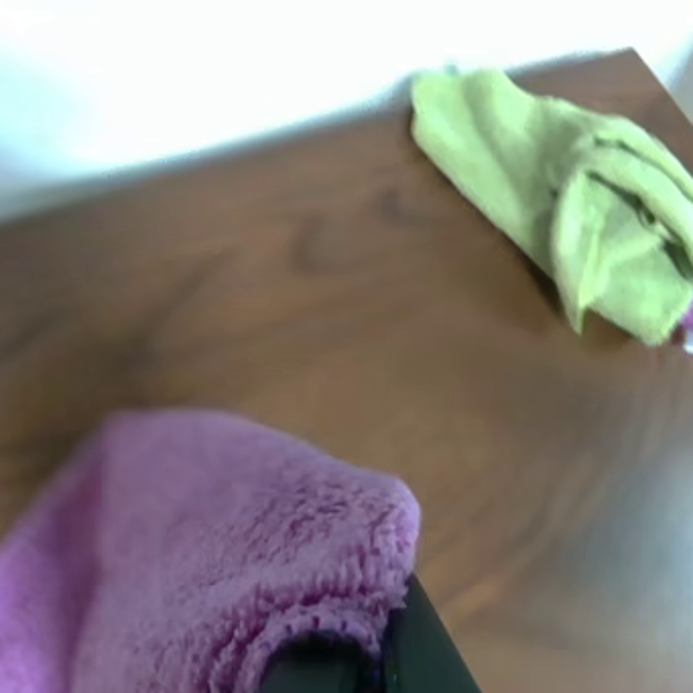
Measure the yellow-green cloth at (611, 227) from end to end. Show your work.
Physical size ≈ 26.9 cm
Edge pixels: (478, 71), (684, 312)
Apparent size = √((684 - 478)² + (312 - 71)²) = 317 px
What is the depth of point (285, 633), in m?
0.07
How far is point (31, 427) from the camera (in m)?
0.35
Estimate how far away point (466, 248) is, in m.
0.52
